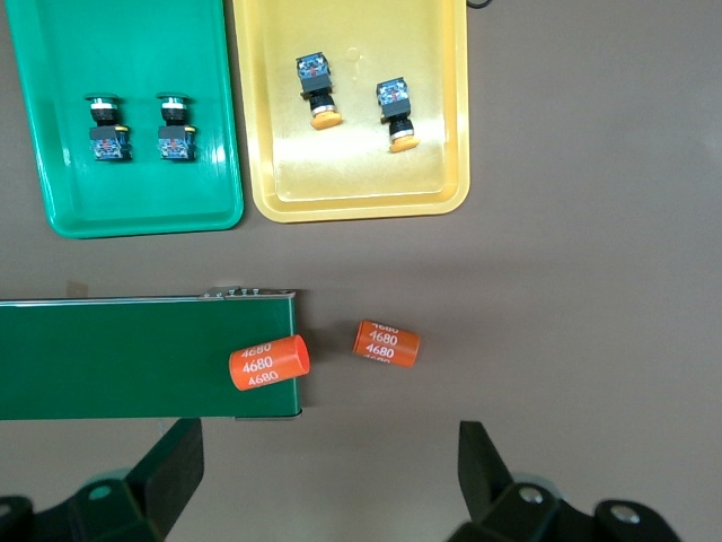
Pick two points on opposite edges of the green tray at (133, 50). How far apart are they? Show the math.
Real size ≈ 25.0 cm
Edge pixels: (29, 123), (231, 102)
Size in the image = √((231 - 29)² + (123 - 102)²) = 203 px
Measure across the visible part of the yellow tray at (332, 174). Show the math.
Real size ≈ 26.4 cm
Edge pixels: (245, 111), (467, 106)
Size in the image = √((467 - 245)² + (111 - 106)²) = 222 px
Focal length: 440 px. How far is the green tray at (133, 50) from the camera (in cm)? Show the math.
Depth = focal length × real size / size in the image = 440 × 25.0 / 203 = 54.2 cm
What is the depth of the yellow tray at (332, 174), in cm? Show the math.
Depth = focal length × real size / size in the image = 440 × 26.4 / 222 = 52.3 cm
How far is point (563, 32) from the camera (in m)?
0.51
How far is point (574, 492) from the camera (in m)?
0.62
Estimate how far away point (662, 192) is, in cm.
54.4
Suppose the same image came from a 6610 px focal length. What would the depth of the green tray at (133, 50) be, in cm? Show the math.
Depth = focal length × real size / size in the image = 6610 × 25.0 / 203 = 814.0 cm
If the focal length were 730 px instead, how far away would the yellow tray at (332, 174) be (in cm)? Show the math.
Depth = focal length × real size / size in the image = 730 × 26.4 / 222 = 86.8 cm
